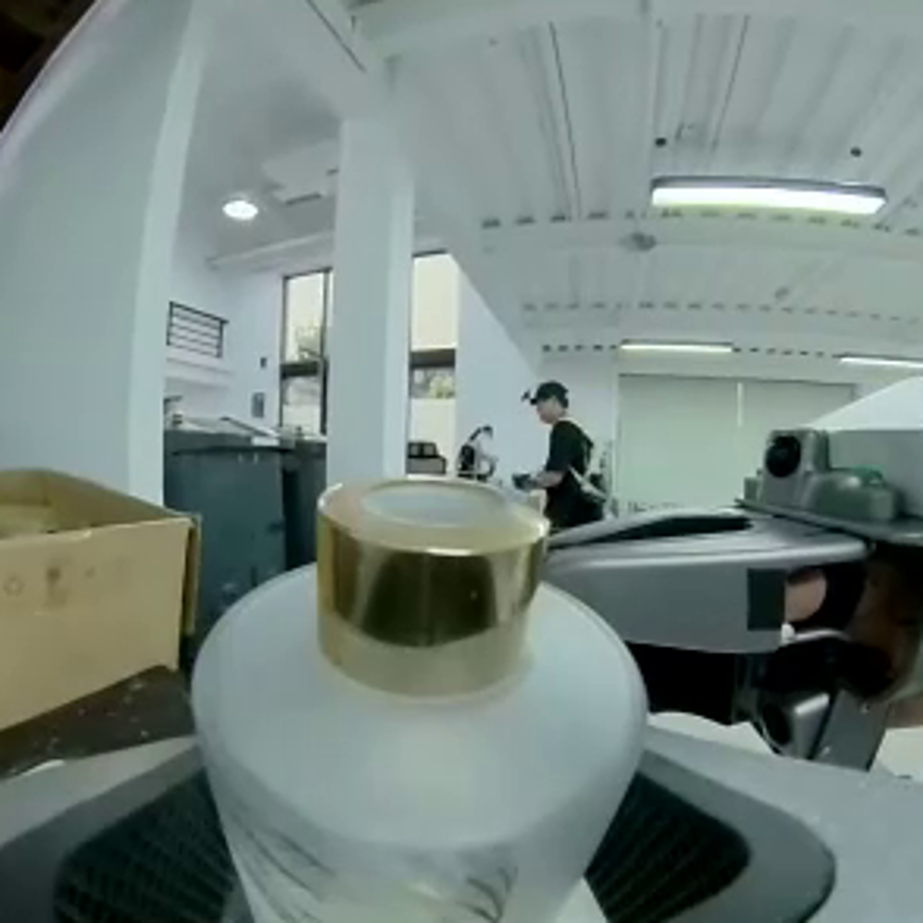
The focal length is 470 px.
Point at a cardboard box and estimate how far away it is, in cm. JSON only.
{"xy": [26, 604], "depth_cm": 55.9}
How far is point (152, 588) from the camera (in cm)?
78.6
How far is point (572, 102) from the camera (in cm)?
174.5
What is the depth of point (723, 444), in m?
5.871
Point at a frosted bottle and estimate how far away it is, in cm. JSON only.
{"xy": [412, 780], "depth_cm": 6.7}
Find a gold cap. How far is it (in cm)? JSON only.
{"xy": [434, 585], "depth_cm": 6.7}
